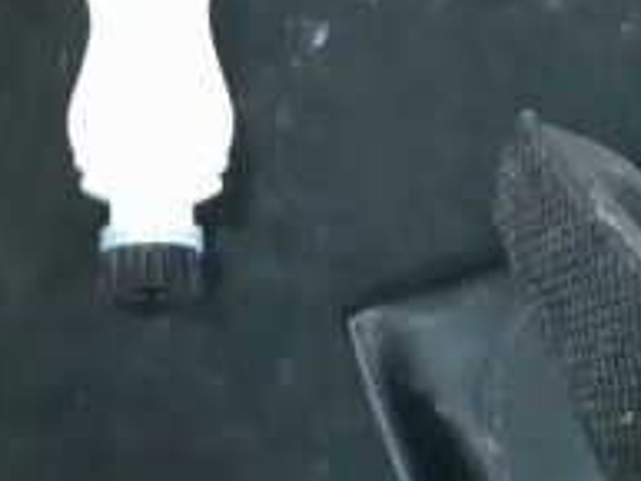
[request] What's the z-distance of point (533, 247) from the camera?
(a) 125 millimetres
(b) 191 millimetres
[reply] a
[request] What's the z-distance of point (353, 91) from the camera?
(a) 188 millimetres
(b) 331 millimetres
[reply] b
[request] What's the z-distance of point (303, 363) from the camera?
(a) 306 millimetres
(b) 1350 millimetres
(c) 501 millimetres
(d) 823 millimetres
[reply] a
[request] What's the z-distance of point (552, 114) from the camera?
(a) 716 millimetres
(b) 498 millimetres
(c) 242 millimetres
(d) 347 millimetres
[reply] d
[request] What's the z-distance of point (609, 190) from the camera?
(a) 918 millimetres
(b) 460 millimetres
(c) 230 millimetres
(d) 115 millimetres
[reply] d
